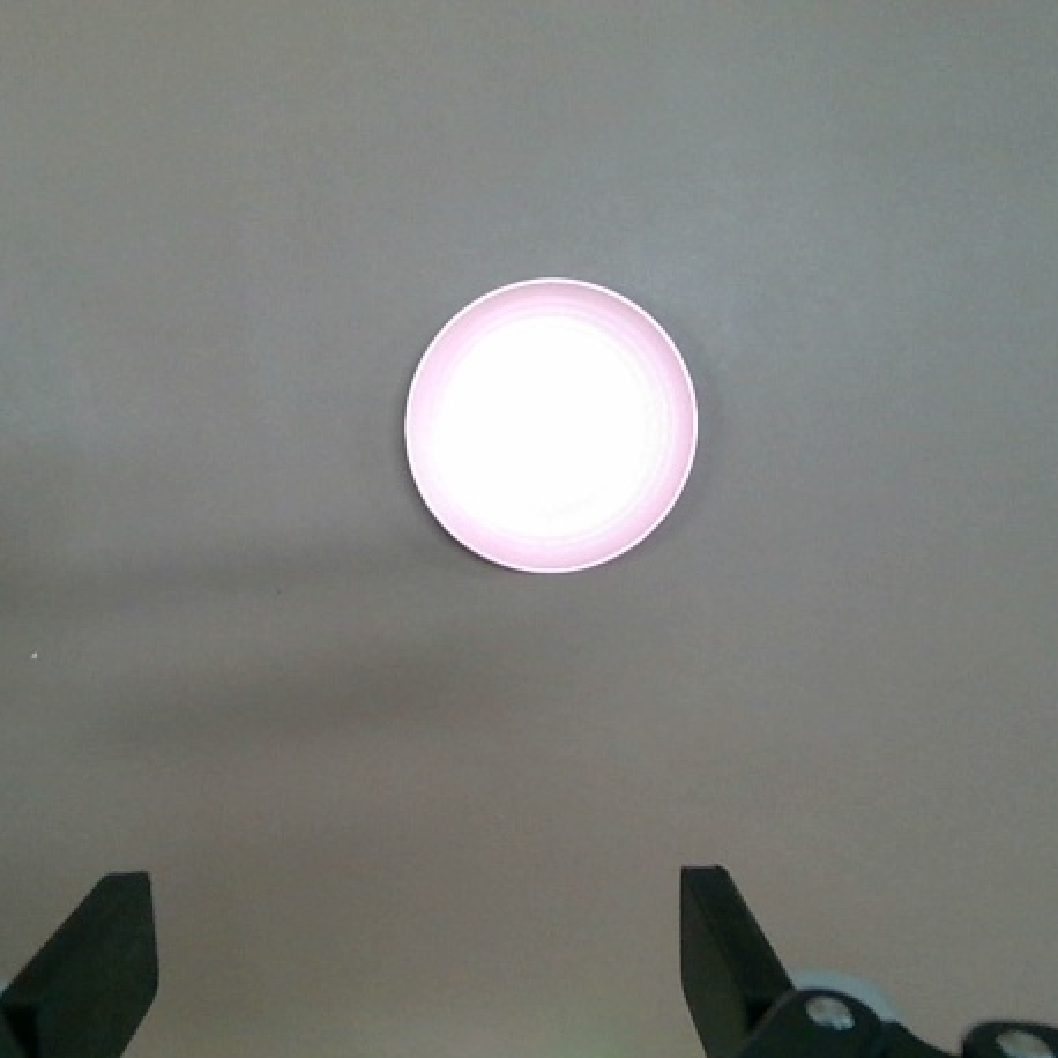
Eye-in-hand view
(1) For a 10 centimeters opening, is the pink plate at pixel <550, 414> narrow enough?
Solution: No.
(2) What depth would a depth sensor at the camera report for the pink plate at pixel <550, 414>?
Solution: From the lens, the pink plate at pixel <550, 414> is about 61.7 centimeters away.
